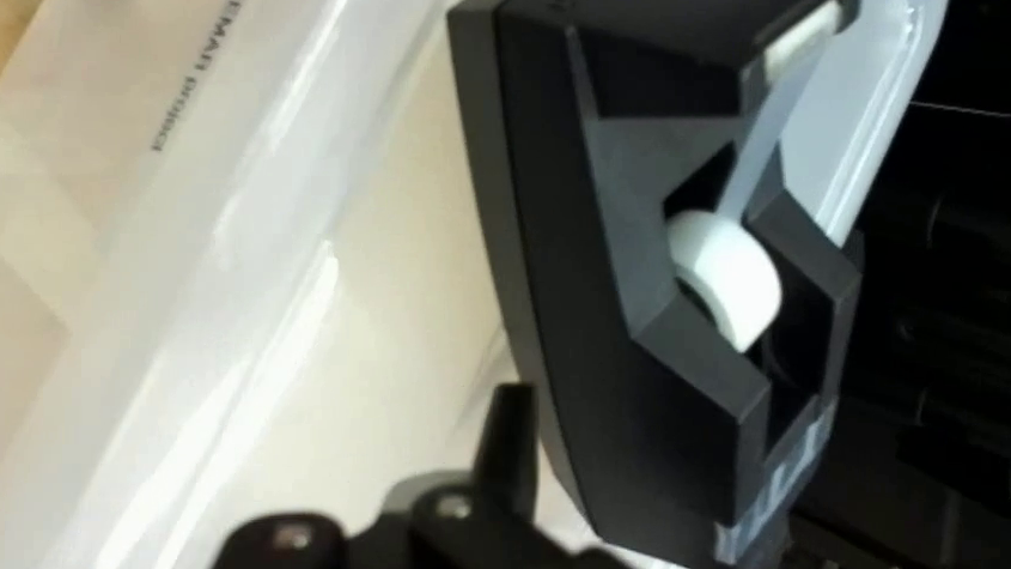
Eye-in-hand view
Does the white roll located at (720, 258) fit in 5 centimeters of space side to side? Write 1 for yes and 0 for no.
1
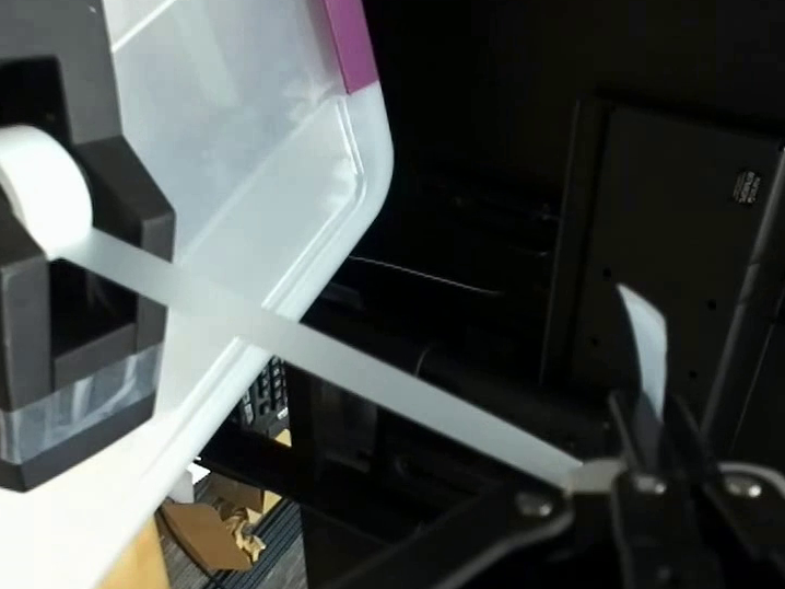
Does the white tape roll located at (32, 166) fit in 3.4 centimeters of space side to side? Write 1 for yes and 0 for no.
1
